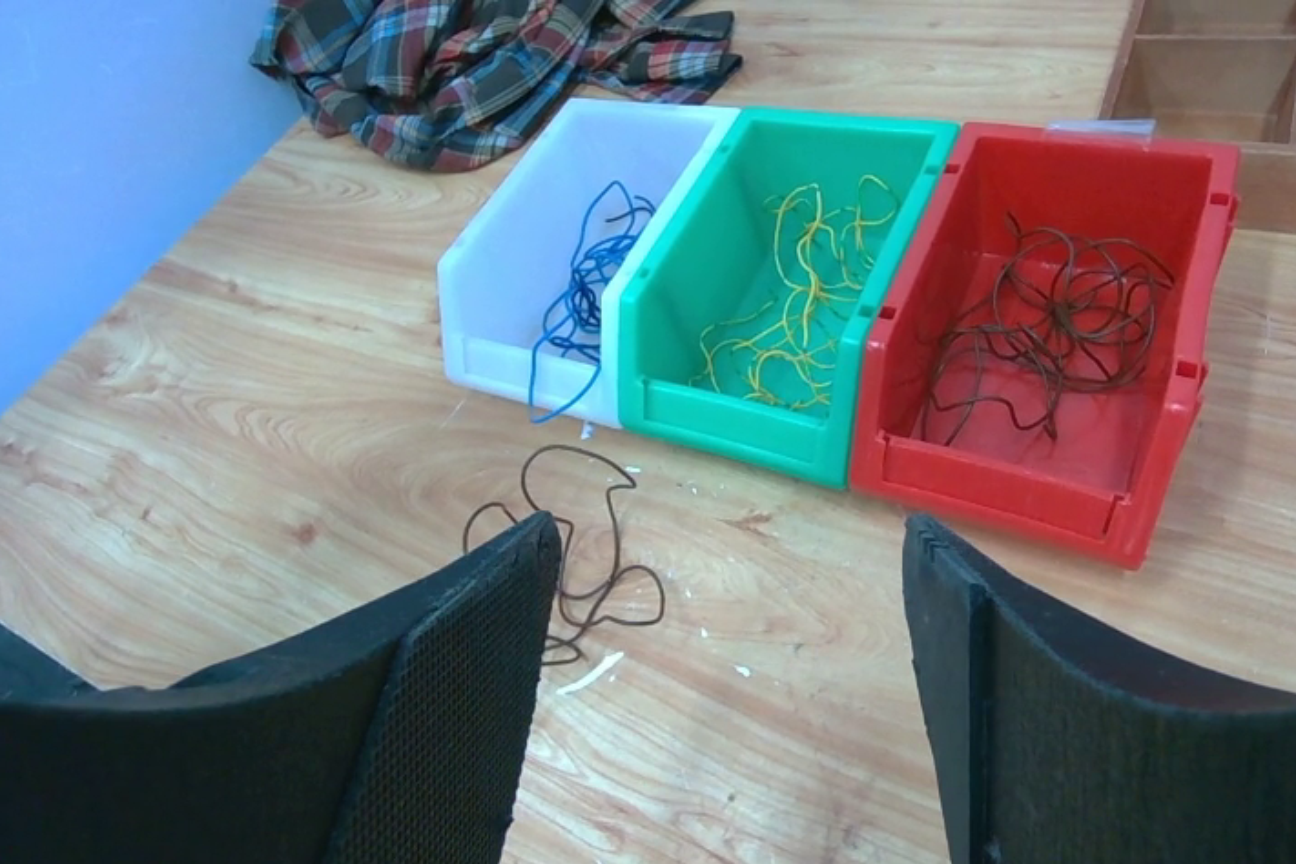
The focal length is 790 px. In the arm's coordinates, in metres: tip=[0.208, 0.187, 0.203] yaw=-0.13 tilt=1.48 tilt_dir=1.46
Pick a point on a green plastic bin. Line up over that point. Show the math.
Green plastic bin: at (724, 310)
Where the gripper would land: (868, 761)
Gap right in the picture ~ -0.060 m
Gap up in the picture ~ 0.234 m
Picture right, in the arm's axes = (cos(yaw), sin(yaw)) = (cos(-0.13), sin(-0.13)) = (0.992, -0.130)
Picture up, in the arm's axes = (-sin(yaw), cos(yaw)) = (0.130, 0.992)
Move = gap right * picture right + gap up * picture up = -0.060 * (0.992, -0.130) + 0.234 * (0.130, 0.992) = (-0.029, 0.240) m
New position = tip + move = (0.208, 0.187) + (-0.029, 0.240) = (0.179, 0.427) m
Distance to move = sqrt((-0.029)**2 + 0.240**2) = 0.242 m
Lined up before moving (within 0.02 m)? 0.242 >= 0.02, so no
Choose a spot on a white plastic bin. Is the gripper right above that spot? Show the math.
White plastic bin: at (627, 141)
Where the gripper would land: (868, 761)
Gap right in the picture ~ -0.110 m
Gap up in the picture ~ 0.340 m
Picture right, in the arm's axes = (cos(yaw), sin(yaw)) = (cos(-0.13), sin(-0.13)) = (0.992, -0.130)
Picture up, in the arm's axes = (-sin(yaw), cos(yaw)) = (0.130, 0.992)
Move = gap right * picture right + gap up * picture up = -0.110 * (0.992, -0.130) + 0.340 * (0.130, 0.992) = (-0.065, 0.352) m
New position = tip + move = (0.208, 0.187) + (-0.065, 0.352) = (0.143, 0.539) m
Distance to move = sqrt((-0.065)**2 + 0.352**2) = 0.358 m
Lined up (within 0.02 m)? 0.358 >= 0.02, so no
